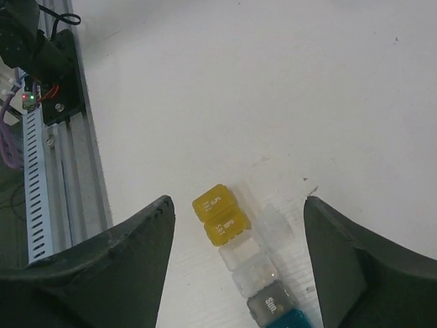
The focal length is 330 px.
For alignment with the containers @ 254,283, is a rightward move of the end effector required? (yes/no) Yes.
Please say distance from gripper finger tip until the near-edge rail @ 53,178. (Unit: centimetres) 41.4
Forward gap along the approach axis between gripper tips and the containers @ 254,283? (Unit: centimetres) 3.0
